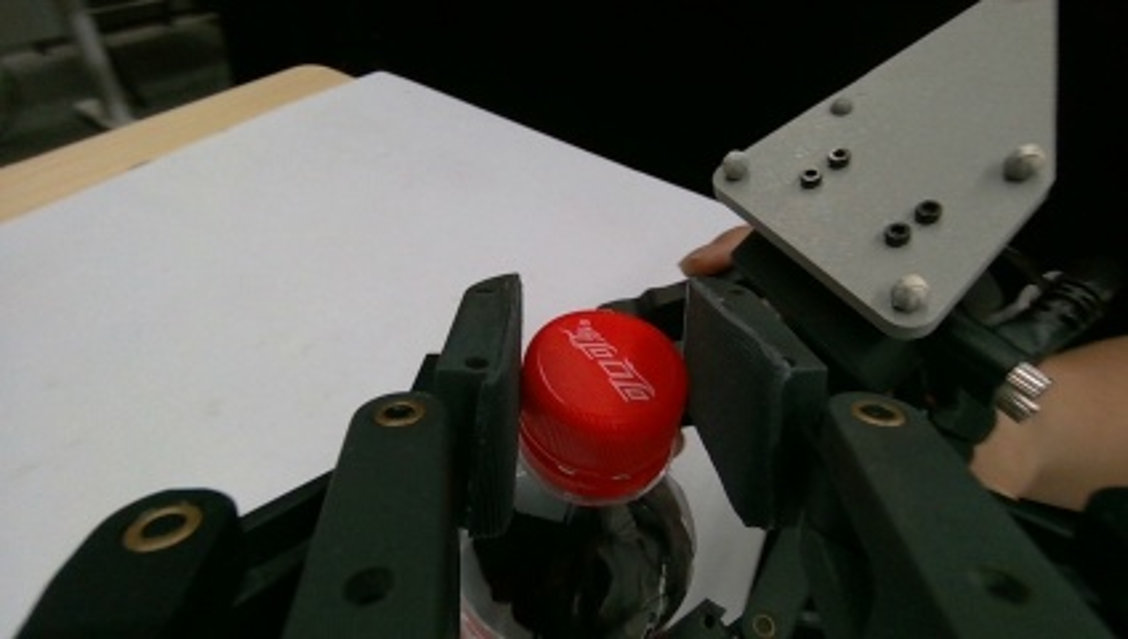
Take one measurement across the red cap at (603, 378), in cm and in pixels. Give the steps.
True size ≈ 3.4 cm
Edges: (603, 312), (603, 501)
Size in the image = 501 − 312 = 189 px
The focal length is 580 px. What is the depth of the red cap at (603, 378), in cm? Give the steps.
Depth = focal length × true size / size in the image = 580 × 3.4 / 189 = 10.4 cm
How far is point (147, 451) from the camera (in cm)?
27.6
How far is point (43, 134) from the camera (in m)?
1.451
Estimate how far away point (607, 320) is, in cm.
10.8
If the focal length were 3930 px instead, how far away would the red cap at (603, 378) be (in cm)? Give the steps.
Depth = focal length × true size / size in the image = 3930 × 3.4 / 189 = 70.7 cm
